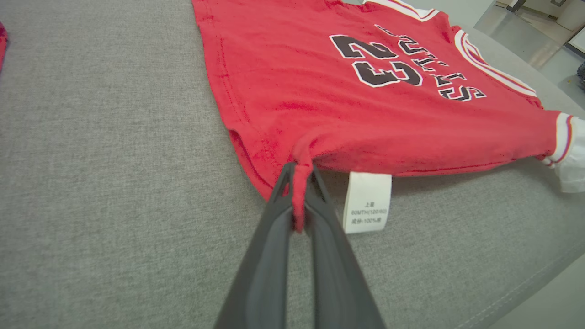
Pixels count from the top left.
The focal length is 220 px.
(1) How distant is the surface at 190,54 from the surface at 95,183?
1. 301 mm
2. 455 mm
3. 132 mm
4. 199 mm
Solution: 3.
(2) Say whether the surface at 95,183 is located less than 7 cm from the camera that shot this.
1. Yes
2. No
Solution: 2.
